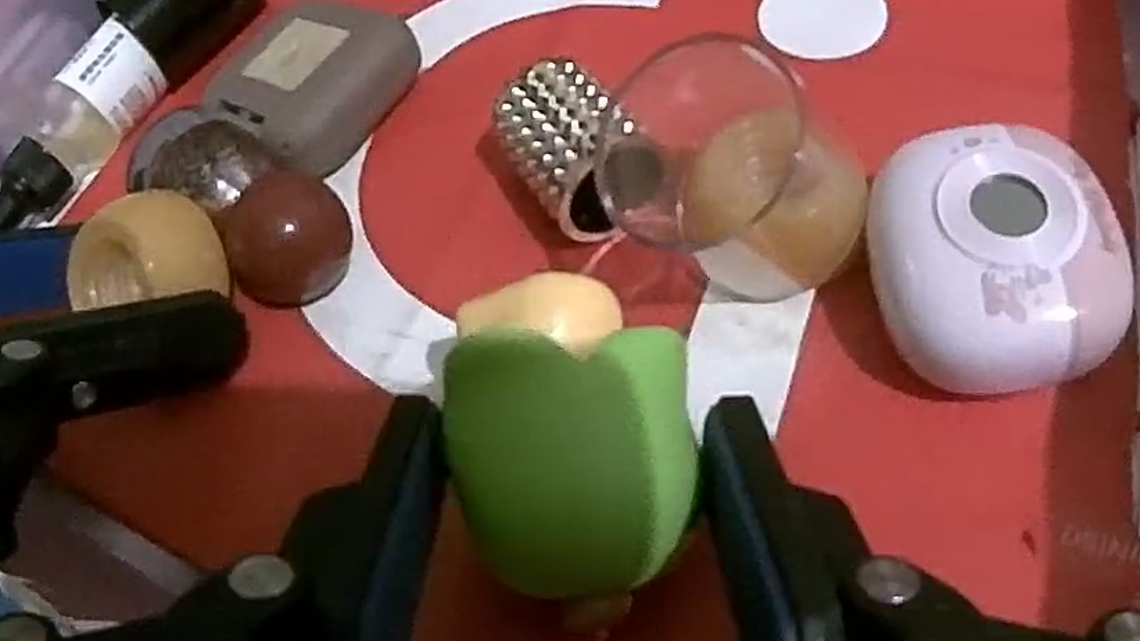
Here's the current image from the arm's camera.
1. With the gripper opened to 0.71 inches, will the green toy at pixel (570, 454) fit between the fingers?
Nope.
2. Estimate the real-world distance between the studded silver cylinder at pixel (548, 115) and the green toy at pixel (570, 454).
3.1 inches.
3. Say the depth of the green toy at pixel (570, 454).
4.1 inches.
